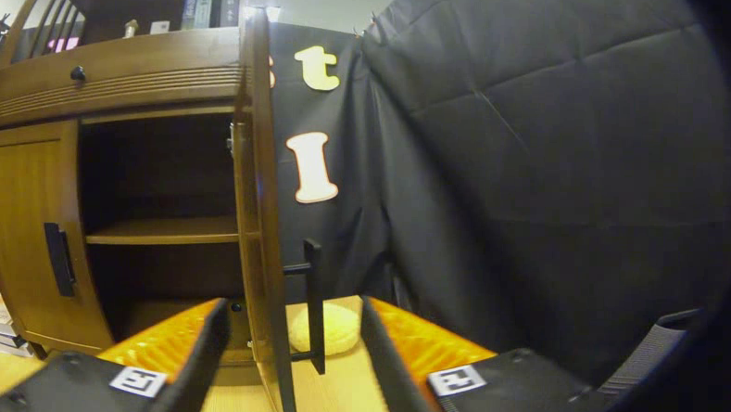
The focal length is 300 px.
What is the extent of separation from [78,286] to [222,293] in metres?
0.514

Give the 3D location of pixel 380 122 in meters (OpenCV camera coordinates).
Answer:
(0.076, -0.409, 1.269)

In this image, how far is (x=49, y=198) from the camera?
0.273 m

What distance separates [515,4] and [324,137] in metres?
0.976

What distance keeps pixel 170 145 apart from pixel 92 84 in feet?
1.276

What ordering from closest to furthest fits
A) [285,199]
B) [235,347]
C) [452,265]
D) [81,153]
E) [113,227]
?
[81,153]
[113,227]
[235,347]
[452,265]
[285,199]

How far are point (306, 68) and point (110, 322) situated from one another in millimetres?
1353

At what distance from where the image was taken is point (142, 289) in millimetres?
681

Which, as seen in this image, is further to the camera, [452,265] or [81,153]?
[452,265]

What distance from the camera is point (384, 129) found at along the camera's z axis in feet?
4.078

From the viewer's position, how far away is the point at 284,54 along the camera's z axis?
3.938 feet

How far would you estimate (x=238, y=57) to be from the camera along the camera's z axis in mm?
390

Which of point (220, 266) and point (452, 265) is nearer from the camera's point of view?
point (220, 266)

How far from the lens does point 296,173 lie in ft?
4.005

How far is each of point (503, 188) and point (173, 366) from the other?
80.8 cm

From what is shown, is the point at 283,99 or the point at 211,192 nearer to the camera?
the point at 211,192

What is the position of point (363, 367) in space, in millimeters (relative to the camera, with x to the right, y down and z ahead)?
(19, 400, 566)

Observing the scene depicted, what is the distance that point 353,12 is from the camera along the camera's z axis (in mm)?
1372

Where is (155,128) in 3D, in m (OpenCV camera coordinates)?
(-0.383, -0.158, 0.430)

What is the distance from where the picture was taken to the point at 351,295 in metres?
1.401

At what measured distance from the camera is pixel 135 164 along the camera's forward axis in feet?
2.040

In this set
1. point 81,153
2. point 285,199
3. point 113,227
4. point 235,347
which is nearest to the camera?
point 81,153

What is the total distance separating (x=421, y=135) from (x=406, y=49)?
0.413m
